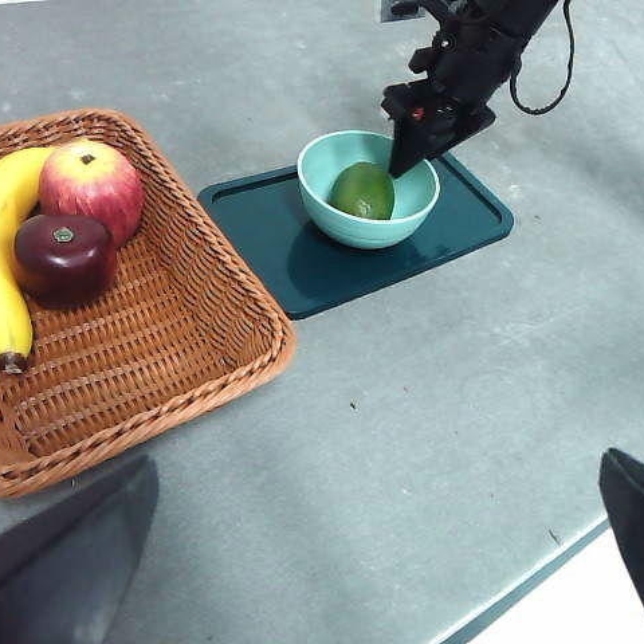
Which object has less sideways clearance from the picture's right border, the dark purple-red apple at (x=63, y=259) or the avocado?
Answer:
the avocado
To keep the avocado from colliding with the dark purple-red apple at (x=63, y=259), which sideways direction in the image should it not be moved, right or left?
Answer:
left
If the red apple at (x=91, y=187) were knocked straight sideways toward the farther of the photo's left and right edges, which edge would it head for, left or right?
Answer:
right
